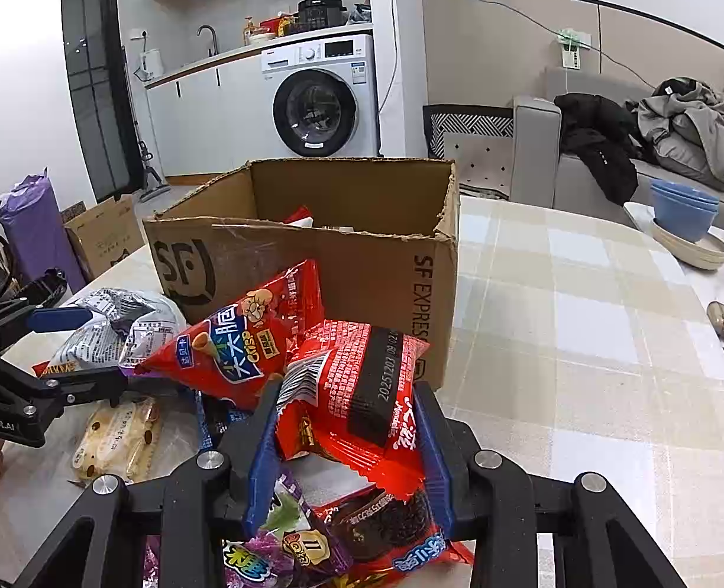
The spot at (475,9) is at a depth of 65 in.
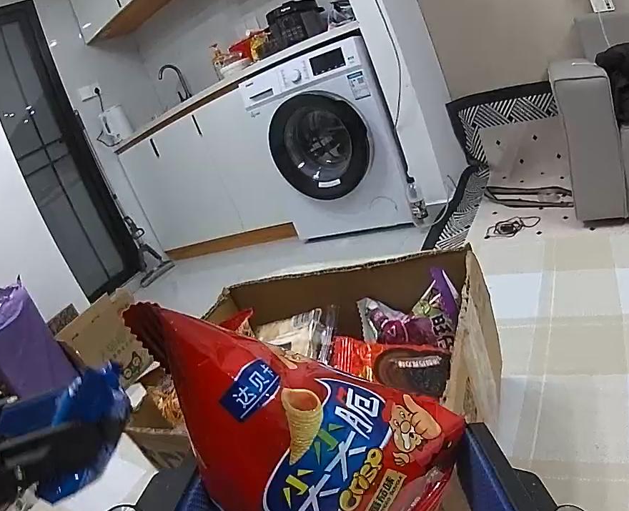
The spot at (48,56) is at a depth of 96 in.
